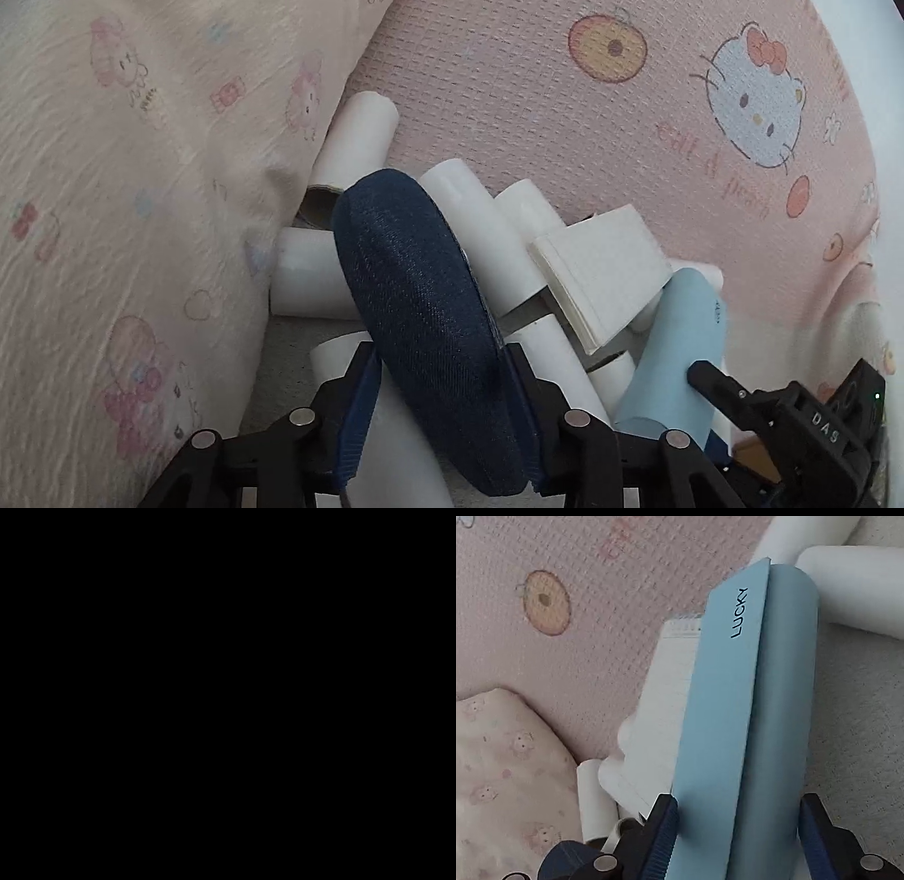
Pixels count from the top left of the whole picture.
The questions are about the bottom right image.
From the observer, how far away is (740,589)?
0.134m

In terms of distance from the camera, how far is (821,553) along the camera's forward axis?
5.68 inches

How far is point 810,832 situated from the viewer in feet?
0.300

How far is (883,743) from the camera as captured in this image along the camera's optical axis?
0.125 meters

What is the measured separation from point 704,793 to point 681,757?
0.022 meters

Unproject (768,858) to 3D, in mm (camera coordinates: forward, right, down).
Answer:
(98, 29, 56)

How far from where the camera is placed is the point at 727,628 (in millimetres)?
134

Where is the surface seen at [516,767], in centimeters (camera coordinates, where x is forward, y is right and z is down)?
(36.1, -21.0, 8.3)

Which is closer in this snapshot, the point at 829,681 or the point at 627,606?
the point at 829,681

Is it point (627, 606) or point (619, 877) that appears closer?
point (619, 877)

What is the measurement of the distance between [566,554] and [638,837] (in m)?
0.244

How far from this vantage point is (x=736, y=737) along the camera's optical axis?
0.369 ft

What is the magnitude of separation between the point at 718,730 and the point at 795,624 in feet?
0.168

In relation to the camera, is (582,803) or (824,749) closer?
(824,749)

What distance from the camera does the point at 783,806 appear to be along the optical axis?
103 millimetres

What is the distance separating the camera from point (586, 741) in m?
0.396

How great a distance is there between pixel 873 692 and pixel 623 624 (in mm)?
210
